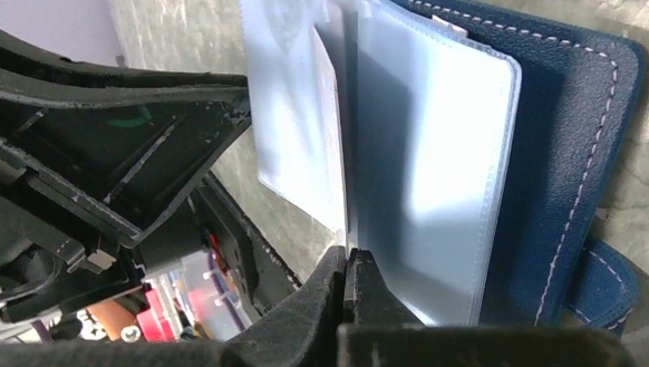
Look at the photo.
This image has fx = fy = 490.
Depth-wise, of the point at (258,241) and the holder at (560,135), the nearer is the holder at (560,135).
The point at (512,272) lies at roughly 11.4 centimeters from the camera.
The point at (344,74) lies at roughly 14.3 centimeters from the camera.
